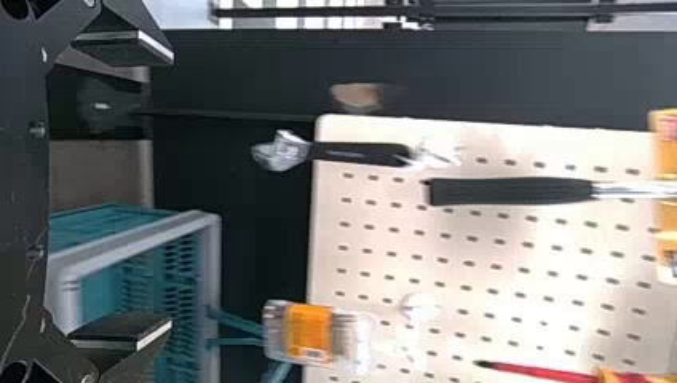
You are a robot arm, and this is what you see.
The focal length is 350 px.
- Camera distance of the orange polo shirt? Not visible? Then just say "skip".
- skip
- Please report the distance between the lens and the spot at pixel x=277, y=181.
- Roughly 46.3 cm
- Can you estimate how far the spot at pixel x=163, y=233 is from the adjustable wrench at pixel x=352, y=153? Not visible? Then just say "skip".
- Roughly 19.6 cm
- The spot at pixel x=235, y=235 — depth?
- Roughly 49.1 cm
